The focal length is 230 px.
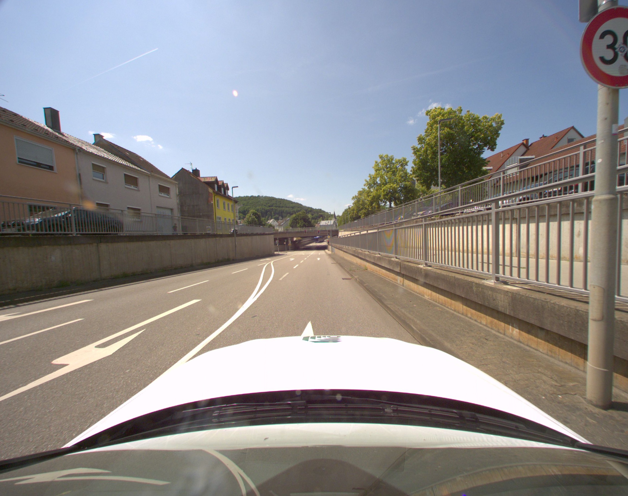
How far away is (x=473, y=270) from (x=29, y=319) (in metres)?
9.40

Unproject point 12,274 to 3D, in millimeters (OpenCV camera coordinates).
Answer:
(-9893, 888, 7597)

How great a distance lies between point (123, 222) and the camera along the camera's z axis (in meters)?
12.0

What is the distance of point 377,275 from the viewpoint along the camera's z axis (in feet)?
34.1

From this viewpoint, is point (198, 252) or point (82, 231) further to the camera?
point (198, 252)

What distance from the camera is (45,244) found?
27.9ft

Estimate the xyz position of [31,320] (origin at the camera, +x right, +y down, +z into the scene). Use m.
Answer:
(-6.33, 1.60, 5.18)

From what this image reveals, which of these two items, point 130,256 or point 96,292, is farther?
point 130,256

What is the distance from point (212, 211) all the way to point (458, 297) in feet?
137

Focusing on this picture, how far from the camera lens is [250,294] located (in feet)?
25.3

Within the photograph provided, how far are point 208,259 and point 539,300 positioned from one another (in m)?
22.0

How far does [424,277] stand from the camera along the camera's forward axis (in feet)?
19.0

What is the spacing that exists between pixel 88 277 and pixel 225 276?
18.1ft

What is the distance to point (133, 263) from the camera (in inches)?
494

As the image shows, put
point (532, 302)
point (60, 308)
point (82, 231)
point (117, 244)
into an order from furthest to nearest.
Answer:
point (117, 244) → point (82, 231) → point (60, 308) → point (532, 302)

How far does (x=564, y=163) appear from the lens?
19.8 ft

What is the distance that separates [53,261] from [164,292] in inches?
186

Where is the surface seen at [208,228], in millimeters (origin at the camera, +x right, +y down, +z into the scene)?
(-9985, -1592, 21293)

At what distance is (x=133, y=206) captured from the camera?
22.2 meters

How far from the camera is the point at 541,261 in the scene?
19.0 feet

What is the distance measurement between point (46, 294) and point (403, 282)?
37.9 feet

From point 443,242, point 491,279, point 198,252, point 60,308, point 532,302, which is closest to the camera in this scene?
point 532,302

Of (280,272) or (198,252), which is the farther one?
(198,252)
